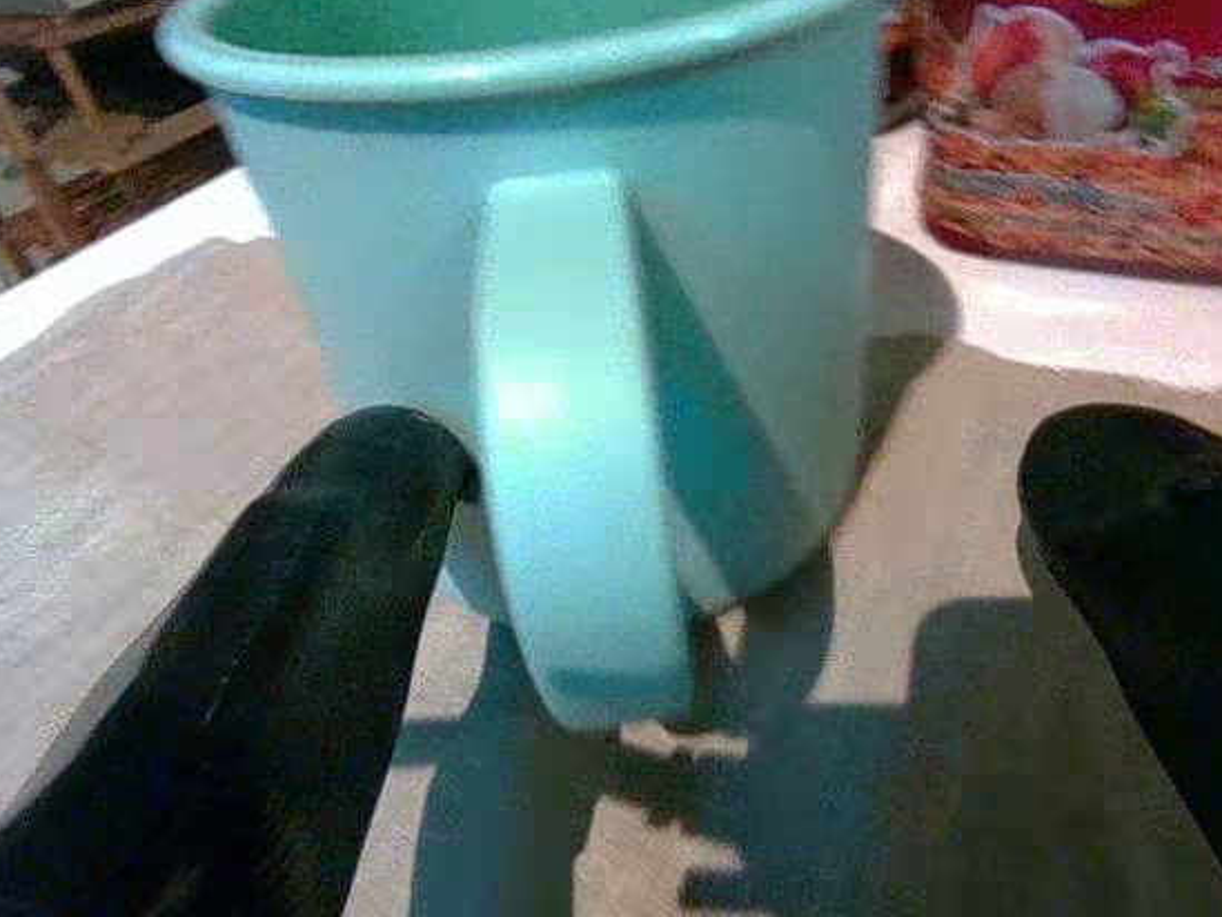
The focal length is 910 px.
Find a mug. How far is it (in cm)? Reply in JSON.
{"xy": [566, 228], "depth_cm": 7.4}
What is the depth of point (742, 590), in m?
0.118
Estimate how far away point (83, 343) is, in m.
0.197
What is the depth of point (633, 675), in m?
0.069
